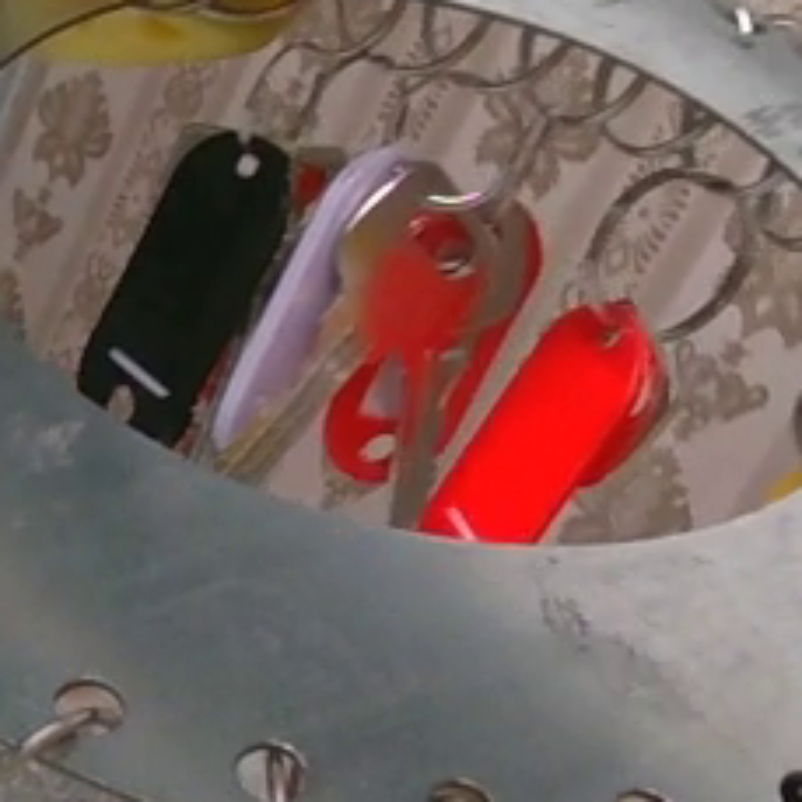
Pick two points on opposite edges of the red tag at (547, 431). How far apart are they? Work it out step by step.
Physical size ≈ 1.7 cm
Opposite edges: (502, 399), (608, 473)
Size in the image = √((608 - 502)² + (473 - 399)²) = 129 px
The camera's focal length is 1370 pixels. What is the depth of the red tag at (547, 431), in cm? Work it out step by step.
Depth = focal length · physical size / size in the image = 1370 · 1.7 / 129 = 18.1 cm
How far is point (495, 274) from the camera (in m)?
0.174
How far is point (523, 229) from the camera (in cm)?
17.2
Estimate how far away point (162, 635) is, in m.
0.089
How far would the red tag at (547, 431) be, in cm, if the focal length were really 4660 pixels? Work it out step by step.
Depth = focal length · physical size / size in the image = 4660 · 1.7 / 129 = 61.4 cm
